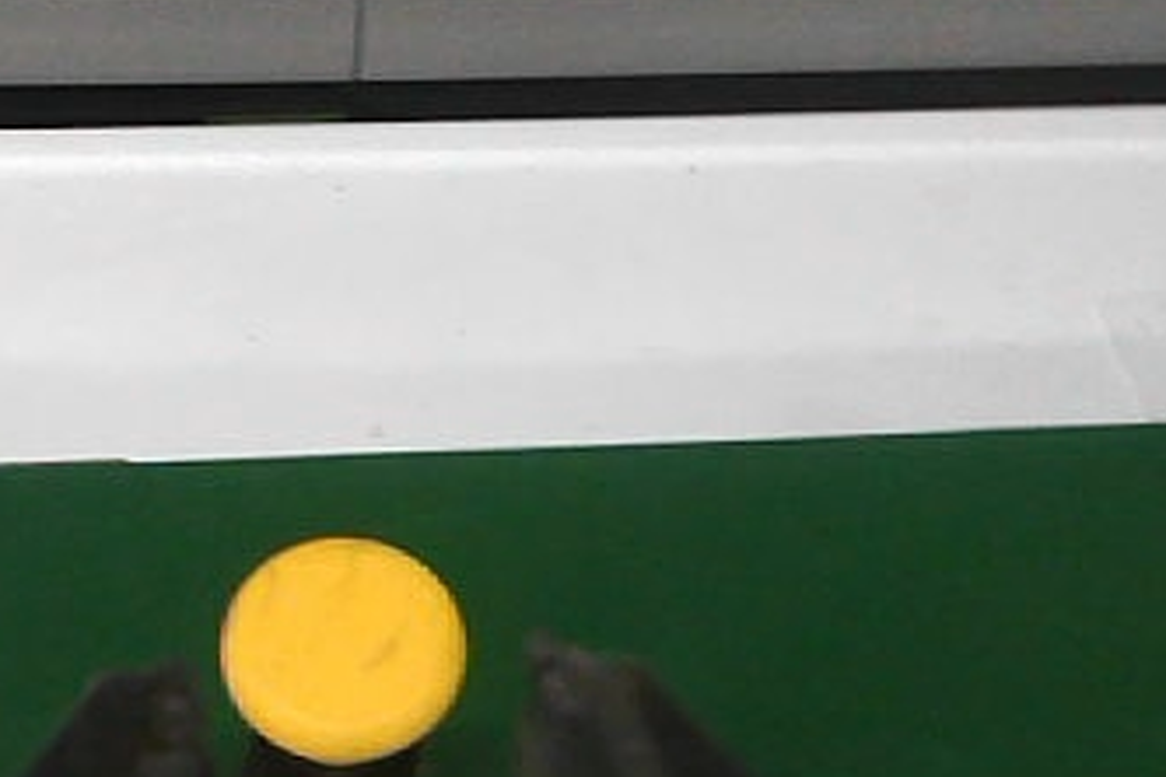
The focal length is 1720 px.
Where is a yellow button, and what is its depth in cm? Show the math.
Location: (341, 635)
Endpoints: (222, 652), (463, 652)
Size in the image = 463 − 222 = 241 px
True size ≈ 3.9 cm
Distance = focal length × true size ÷ size in the image = 1720 × 3.9 ÷ 241 = 27.8 cm
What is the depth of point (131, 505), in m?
0.373
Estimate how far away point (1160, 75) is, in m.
0.569
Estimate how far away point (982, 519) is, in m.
0.380
